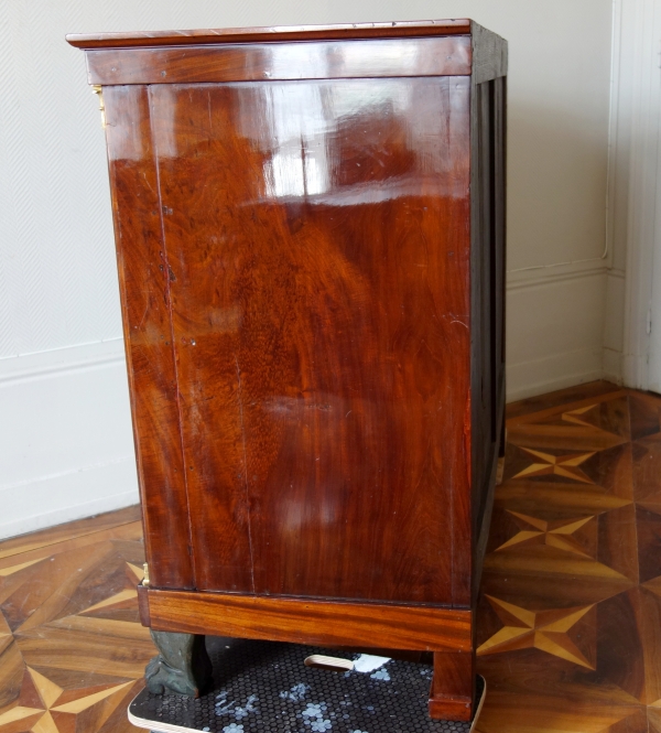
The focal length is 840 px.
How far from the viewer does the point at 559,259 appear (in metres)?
3.04

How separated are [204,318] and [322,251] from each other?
8.0 inches

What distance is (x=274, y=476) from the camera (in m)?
1.28

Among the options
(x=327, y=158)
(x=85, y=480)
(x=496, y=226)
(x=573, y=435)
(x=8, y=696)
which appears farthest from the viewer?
(x=573, y=435)

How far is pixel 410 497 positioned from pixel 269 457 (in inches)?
8.7

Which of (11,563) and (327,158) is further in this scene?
(11,563)

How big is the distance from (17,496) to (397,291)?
4.76ft

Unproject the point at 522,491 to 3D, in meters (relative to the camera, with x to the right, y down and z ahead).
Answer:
(0.54, 0.35, 2.35)

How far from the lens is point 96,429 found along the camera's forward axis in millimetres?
2293

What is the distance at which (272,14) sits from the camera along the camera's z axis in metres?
2.30

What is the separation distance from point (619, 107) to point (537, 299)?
0.72 m

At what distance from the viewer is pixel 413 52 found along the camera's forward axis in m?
1.07

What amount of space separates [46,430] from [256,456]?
1.14 m

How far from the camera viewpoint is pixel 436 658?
1.31m

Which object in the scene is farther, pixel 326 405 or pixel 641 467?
pixel 641 467

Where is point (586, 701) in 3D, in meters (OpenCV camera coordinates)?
(0.46, 0.60, 1.49)

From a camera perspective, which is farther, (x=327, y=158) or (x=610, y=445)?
(x=610, y=445)

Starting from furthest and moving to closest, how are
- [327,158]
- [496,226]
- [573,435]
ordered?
[573,435] → [496,226] → [327,158]

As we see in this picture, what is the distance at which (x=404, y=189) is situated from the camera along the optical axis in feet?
3.70

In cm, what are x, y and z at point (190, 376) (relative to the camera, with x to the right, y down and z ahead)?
(-21, 1, 125)

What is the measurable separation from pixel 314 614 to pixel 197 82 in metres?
0.81

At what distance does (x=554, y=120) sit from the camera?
2.88 meters

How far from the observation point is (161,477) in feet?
4.26
